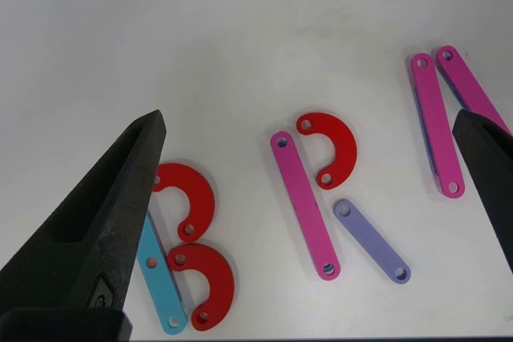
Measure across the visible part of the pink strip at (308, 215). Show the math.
True size ~ 13.1 cm
Opposite edges: (278, 132), (332, 279)
Size in pixels = sqrt((332 - 278)**2 + (279 - 132)**2) = 157 px
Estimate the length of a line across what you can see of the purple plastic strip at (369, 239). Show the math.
True size ~ 9.0 cm
Opposite edges: (336, 201), (406, 281)
Size in pixels = sqrt((406 - 336)**2 + (281 - 201)**2) = 106 px
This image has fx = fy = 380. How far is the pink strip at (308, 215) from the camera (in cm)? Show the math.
Depth = focal length * true size / size in pixels = 380 * 13.1 / 157 = 31.7 cm
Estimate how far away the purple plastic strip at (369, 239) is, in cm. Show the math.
Depth = focal length * true size / size in pixels = 380 * 9.0 / 106 = 32.3 cm
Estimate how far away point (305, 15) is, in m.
0.35
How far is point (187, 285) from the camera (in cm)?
31.3
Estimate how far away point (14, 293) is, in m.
0.06
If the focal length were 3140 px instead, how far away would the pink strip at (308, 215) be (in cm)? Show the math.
Depth = focal length * true size / size in pixels = 3140 * 13.1 / 157 = 262.0 cm
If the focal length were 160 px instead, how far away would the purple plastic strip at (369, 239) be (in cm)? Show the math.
Depth = focal length * true size / size in pixels = 160 * 9.0 / 106 = 13.6 cm
